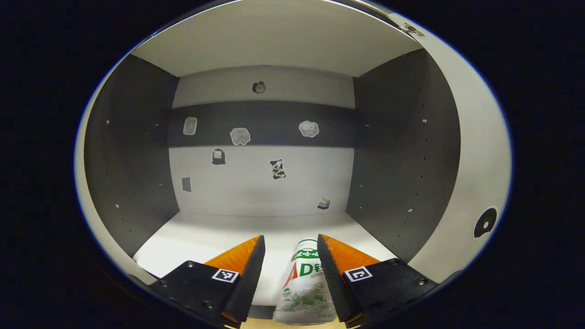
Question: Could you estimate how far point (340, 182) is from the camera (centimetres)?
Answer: 39.0

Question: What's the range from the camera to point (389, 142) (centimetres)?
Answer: 24.4

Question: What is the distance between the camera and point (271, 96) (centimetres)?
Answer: 31.5

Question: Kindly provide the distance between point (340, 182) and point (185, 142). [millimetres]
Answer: 439

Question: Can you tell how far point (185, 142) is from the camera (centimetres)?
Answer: 30.2

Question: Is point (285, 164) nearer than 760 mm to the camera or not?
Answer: yes

